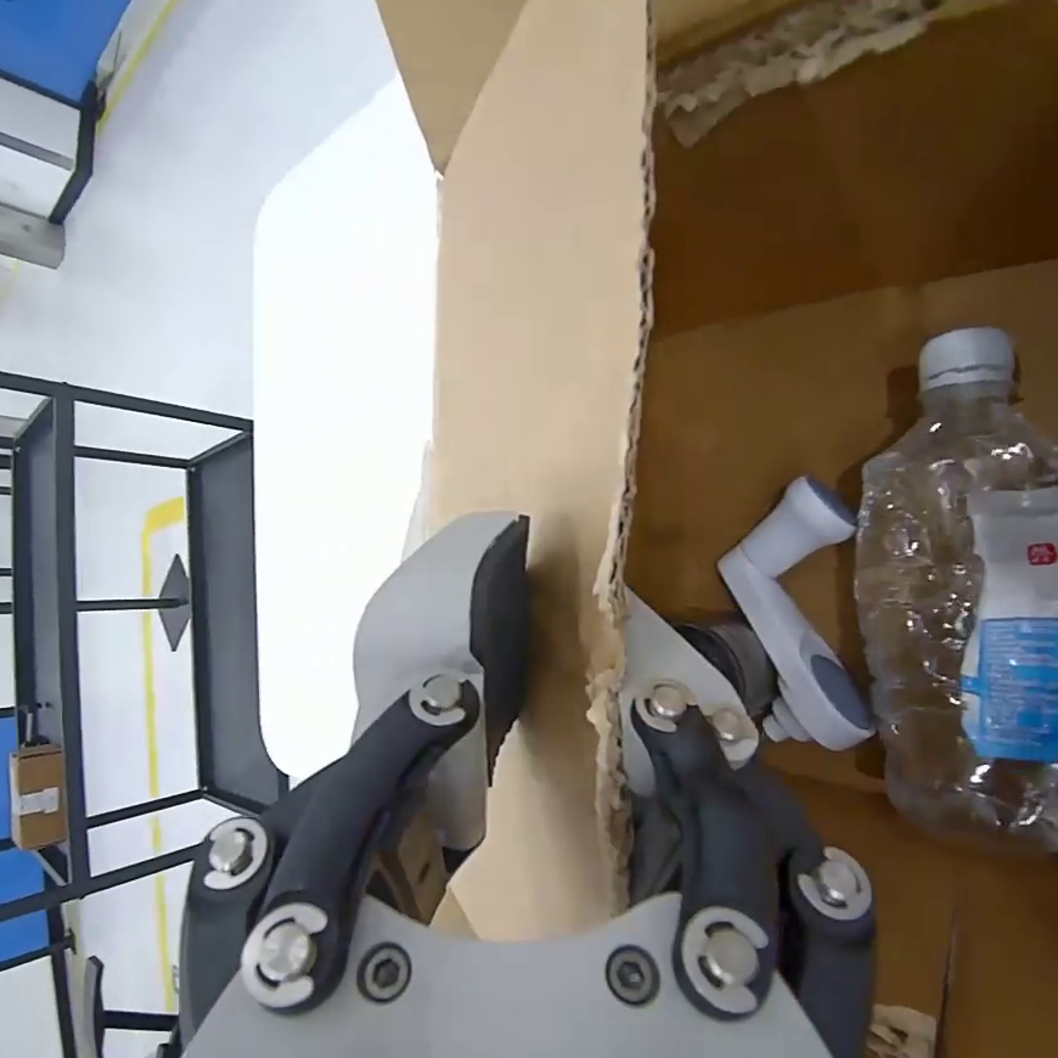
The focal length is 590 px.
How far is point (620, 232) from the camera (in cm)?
9.8
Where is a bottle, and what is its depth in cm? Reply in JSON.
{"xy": [980, 556], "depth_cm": 19.0}
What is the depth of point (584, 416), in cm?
10.6
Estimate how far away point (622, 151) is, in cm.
9.8
